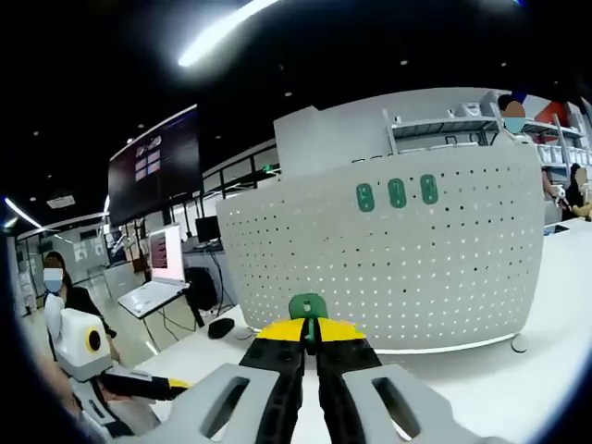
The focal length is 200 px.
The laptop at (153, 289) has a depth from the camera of 0.609 meters.
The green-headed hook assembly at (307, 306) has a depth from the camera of 0.126 meters.
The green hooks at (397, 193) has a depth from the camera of 0.273 meters.
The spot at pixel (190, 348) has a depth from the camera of 0.403 meters.
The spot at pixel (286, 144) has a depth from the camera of 2.959 meters.
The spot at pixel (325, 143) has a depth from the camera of 2.731 meters.
